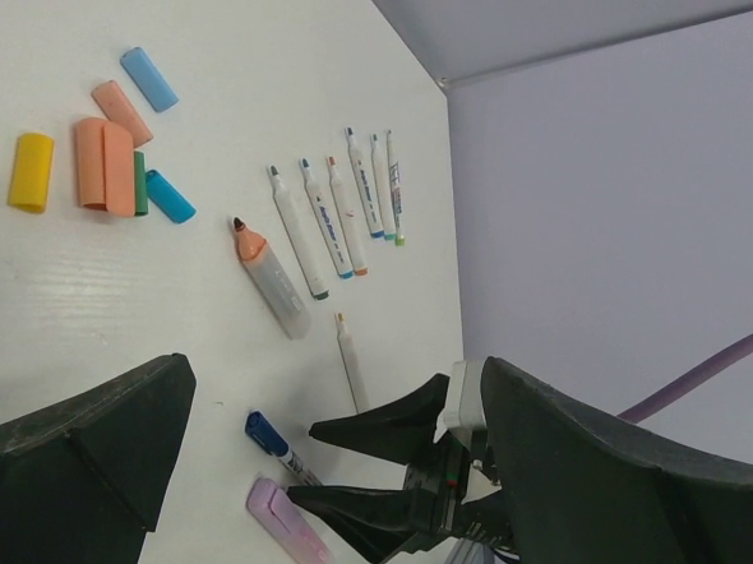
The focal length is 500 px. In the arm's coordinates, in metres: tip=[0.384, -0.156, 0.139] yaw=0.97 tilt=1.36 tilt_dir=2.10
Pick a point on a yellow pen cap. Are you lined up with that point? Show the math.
Yellow pen cap: at (33, 152)
Where the gripper would land, going straight down: (57, 375)
Error right in the picture ~ -0.028 m
Error up in the picture ~ 0.086 m
Picture right, in the arm's axes = (cos(yaw), sin(yaw)) = (cos(0.97), sin(0.97)) = (0.565, 0.825)
Picture up, in the arm's axes = (-sin(yaw), cos(yaw)) = (-0.825, 0.565)
Move = error right * picture right + error up * picture up = -0.028 * (0.565, 0.825) + 0.086 * (-0.825, 0.565) = (-0.087, 0.025) m
Goal = tip + move = (0.384, -0.156) + (-0.087, 0.025) = (0.297, -0.131) m
Length of the move = sqrt((-0.087)**2 + 0.025**2) = 0.091 m
Lined up (within 0.02 m)? 0.091 >= 0.02, so no
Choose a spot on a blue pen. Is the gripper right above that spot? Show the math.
Blue pen: at (260, 430)
Where the gripper would land, going straight down: (57, 375)
Error right in the picture ~ 0.137 m
Error up in the picture ~ -0.026 m
Picture right, in the arm's axes = (cos(yaw), sin(yaw)) = (cos(0.97), sin(0.97)) = (0.565, 0.825)
Picture up, in the arm's axes = (-sin(yaw), cos(yaw)) = (-0.825, 0.565)
Move = error right * picture right + error up * picture up = 0.137 * (0.565, 0.825) + (-0.026) * (-0.825, 0.565) = (0.099, 0.098) m
Goal = tip + move = (0.384, -0.156) + (0.099, 0.098) = (0.483, -0.058) m
Length of the move = sqrt(0.099**2 + 0.098**2) = 0.139 m
Lined up (within 0.02 m)? 0.139 >= 0.02, so no
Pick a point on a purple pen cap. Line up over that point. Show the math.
Purple pen cap: at (269, 504)
Where the gripper would land, going straight down: (57, 375)
Error right in the picture ~ 0.141 m
Error up in the picture ~ -0.071 m
Picture right, in the arm's axes = (cos(yaw), sin(yaw)) = (cos(0.97), sin(0.97)) = (0.565, 0.825)
Picture up, in the arm's axes = (-sin(yaw), cos(yaw)) = (-0.825, 0.565)
Move = error right * picture right + error up * picture up = 0.141 * (0.565, 0.825) + (-0.071) * (-0.825, 0.565) = (0.138, 0.076) m
Goal = tip + move = (0.384, -0.156) + (0.138, 0.076) = (0.522, -0.080) m
Length of the move = sqrt(0.138**2 + 0.076**2) = 0.158 m
Lined up before the move (within 0.02 m)? 0.158 >= 0.02, so no
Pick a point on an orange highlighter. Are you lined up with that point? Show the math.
Orange highlighter: at (258, 258)
Where the gripper would land, going straight down: (57, 375)
Error right in the picture ~ 0.115 m
Error up in the picture ~ 0.082 m
Picture right, in the arm's axes = (cos(yaw), sin(yaw)) = (cos(0.97), sin(0.97)) = (0.565, 0.825)
Picture up, in the arm's axes = (-sin(yaw), cos(yaw)) = (-0.825, 0.565)
Move = error right * picture right + error up * picture up = 0.115 * (0.565, 0.825) + 0.082 * (-0.825, 0.565) = (-0.003, 0.141) m
Goal = tip + move = (0.384, -0.156) + (-0.003, 0.141) = (0.381, -0.015) m
Length of the move = sqrt((-0.003)**2 + 0.141**2) = 0.141 m
Lined up (within 0.02 m)? 0.141 >= 0.02, so no
